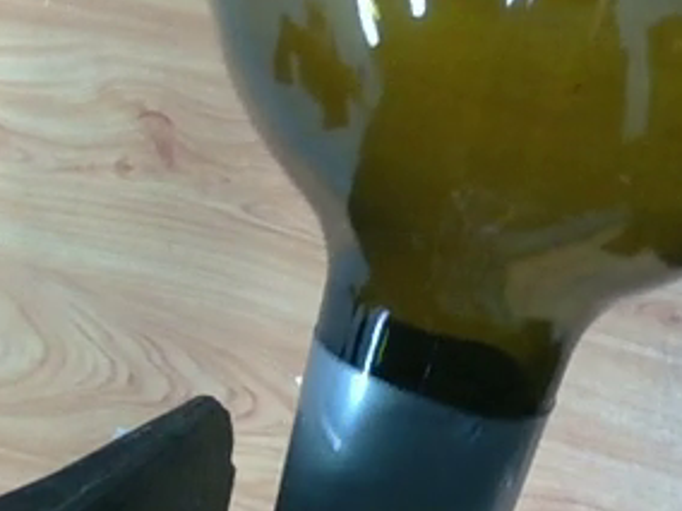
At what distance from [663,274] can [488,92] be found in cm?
2.9

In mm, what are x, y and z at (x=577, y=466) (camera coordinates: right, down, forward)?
(65, 58, 277)

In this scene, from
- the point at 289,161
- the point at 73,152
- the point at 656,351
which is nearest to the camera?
the point at 289,161

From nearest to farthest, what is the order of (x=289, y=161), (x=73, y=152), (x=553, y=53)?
(x=553, y=53) → (x=289, y=161) → (x=73, y=152)

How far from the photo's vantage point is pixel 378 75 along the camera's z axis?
0.093 meters

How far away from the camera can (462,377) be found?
0.108m

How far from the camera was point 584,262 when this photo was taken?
0.321ft

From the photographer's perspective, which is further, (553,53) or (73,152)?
(73,152)

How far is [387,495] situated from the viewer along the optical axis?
0.112m

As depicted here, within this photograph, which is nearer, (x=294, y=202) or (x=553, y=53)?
(x=553, y=53)

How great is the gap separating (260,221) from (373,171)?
0.245 meters

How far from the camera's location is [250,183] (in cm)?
34.5

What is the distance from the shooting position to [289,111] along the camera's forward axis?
0.340ft

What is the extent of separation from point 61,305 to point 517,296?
1.052ft

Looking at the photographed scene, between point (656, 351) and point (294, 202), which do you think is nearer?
point (656, 351)

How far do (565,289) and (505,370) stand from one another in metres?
0.012

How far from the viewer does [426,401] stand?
10.9 centimetres

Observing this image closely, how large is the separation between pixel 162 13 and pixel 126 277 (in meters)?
0.091

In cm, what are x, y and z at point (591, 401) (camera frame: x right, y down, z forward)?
(6.9, 4.0, 27.5)

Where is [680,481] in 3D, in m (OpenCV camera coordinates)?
(0.089, 0.059, 0.259)

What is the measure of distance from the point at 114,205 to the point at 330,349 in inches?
10.99

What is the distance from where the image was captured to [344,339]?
113 mm

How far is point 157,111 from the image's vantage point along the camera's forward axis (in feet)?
1.209
